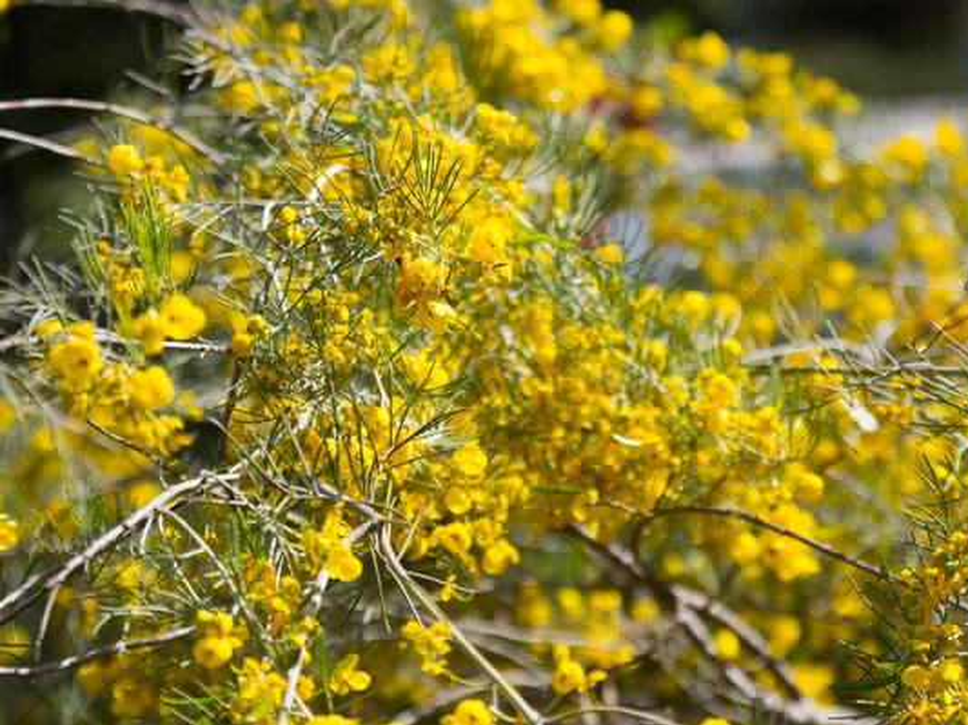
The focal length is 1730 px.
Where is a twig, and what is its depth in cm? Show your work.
Location: (761, 526)
Opposite edges: (602, 504), (896, 576)
Size in the image = sqrt((896 - 602)^2 + (576 - 504)^2) = 303 px
True size: about 18.3 cm
Distance = focal length * true size / size in the image = 1730 * 18.3 / 303 = 104.5 cm
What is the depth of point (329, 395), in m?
0.944
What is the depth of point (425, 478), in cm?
101.3
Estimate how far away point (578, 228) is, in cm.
118.1
